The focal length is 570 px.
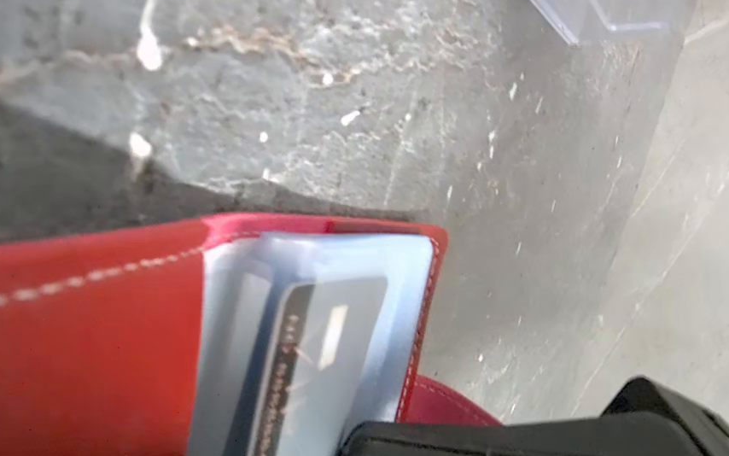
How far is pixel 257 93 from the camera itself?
3.51 inches

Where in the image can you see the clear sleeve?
(402, 323)

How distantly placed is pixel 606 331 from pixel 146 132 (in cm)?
69.8

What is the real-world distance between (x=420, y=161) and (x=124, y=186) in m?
0.094

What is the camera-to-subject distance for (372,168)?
0.130 metres

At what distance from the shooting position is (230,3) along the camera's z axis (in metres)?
0.079

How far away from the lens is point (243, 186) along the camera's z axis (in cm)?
9.1

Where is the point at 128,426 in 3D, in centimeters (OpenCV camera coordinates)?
(-3.4, 2.6, 7.6)

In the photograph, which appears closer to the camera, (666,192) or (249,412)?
(249,412)

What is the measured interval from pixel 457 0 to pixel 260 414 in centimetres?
10.3

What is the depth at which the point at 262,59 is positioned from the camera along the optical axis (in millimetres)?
88

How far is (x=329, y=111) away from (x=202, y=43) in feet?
0.118

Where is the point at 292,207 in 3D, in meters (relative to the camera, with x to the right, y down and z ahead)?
(-0.014, -0.004, 0.106)

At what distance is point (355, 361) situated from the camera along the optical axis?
0.128m

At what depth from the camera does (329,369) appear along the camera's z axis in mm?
117

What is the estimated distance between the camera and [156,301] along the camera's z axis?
0.251 feet

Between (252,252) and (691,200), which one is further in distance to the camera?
(691,200)

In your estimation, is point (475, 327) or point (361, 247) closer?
point (361, 247)
